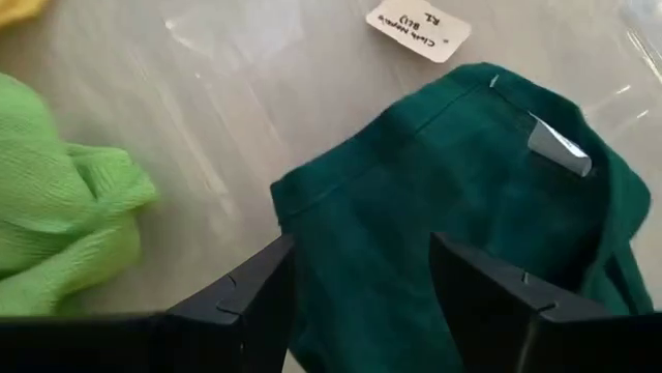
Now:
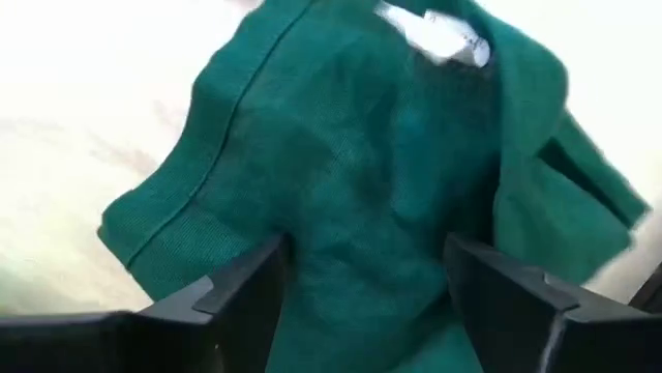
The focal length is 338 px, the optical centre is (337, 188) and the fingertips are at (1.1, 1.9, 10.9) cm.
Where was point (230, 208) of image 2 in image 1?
[372, 205]
